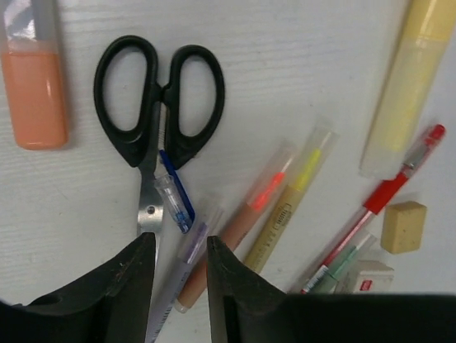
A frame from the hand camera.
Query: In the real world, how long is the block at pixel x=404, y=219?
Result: About 1.4 inches, I think.
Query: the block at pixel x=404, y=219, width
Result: 1.0 inches
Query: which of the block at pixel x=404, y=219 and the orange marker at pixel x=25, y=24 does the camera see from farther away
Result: Looks like the block.
